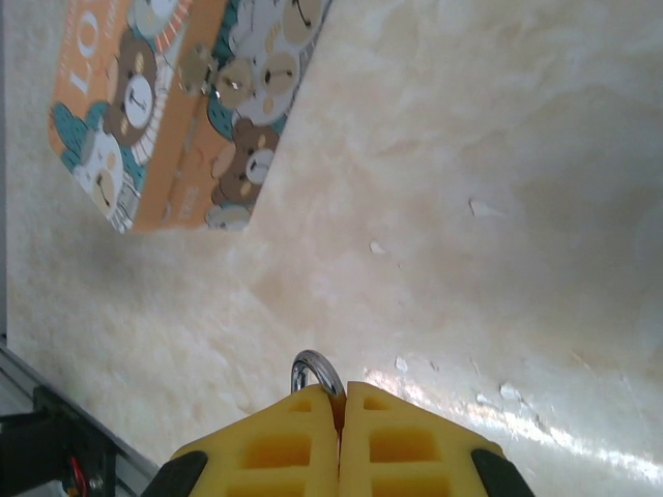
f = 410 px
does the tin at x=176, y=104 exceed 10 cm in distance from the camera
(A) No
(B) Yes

(B)

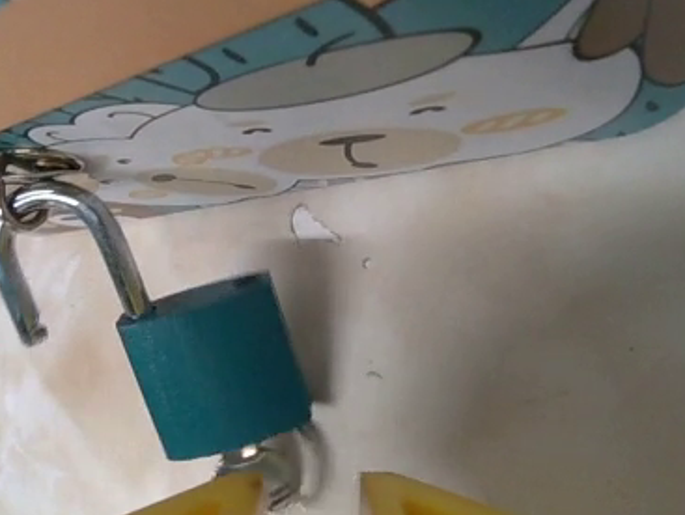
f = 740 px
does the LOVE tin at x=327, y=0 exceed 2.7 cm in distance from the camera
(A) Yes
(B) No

(A)

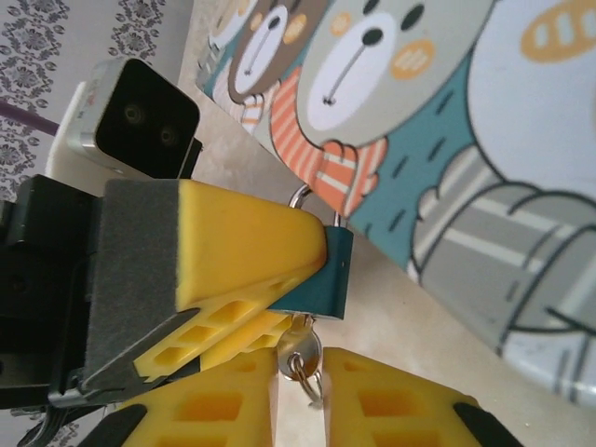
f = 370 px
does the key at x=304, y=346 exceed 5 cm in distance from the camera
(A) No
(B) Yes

(B)

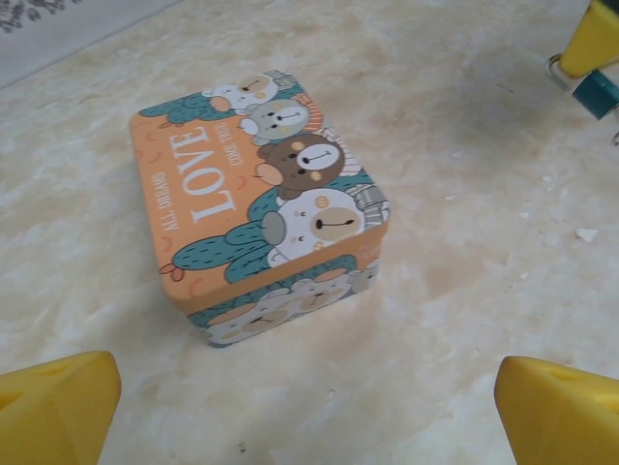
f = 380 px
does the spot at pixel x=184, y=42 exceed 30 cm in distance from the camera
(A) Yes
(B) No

(A)

